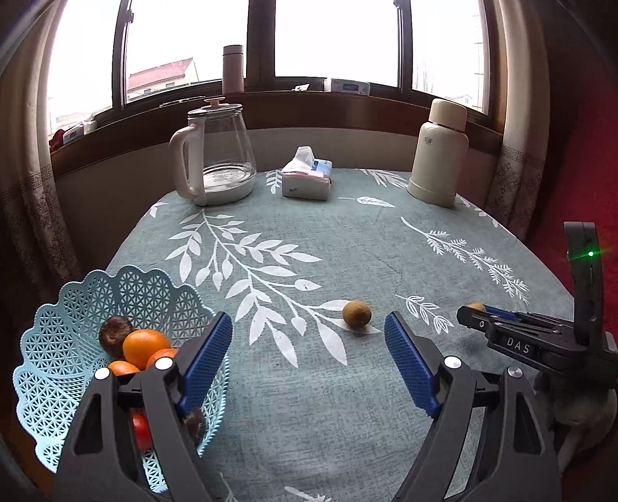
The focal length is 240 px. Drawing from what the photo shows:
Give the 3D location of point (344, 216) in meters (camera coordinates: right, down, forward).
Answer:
(0.063, -0.061, 0.392)

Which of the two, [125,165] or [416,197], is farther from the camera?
[125,165]

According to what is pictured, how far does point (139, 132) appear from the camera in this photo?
20.43 inches

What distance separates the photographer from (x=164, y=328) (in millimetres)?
190

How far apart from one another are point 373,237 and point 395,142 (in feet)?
1.76

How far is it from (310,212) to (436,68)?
925 millimetres

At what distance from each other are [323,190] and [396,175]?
28.3cm

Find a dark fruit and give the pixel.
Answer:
(114, 328)

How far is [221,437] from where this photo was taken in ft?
0.42

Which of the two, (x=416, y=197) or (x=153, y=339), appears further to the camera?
(x=416, y=197)

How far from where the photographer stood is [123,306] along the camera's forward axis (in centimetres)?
18.8

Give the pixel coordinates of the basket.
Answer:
(77, 309)

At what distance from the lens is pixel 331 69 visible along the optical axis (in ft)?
2.19

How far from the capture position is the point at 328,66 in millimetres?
661

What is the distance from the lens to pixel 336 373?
0.606ft

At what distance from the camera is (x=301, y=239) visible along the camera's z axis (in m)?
0.34

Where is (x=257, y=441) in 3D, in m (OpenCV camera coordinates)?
(-0.035, 0.136, 0.130)

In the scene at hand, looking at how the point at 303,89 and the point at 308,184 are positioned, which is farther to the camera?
the point at 303,89

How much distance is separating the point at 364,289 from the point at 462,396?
0.707ft
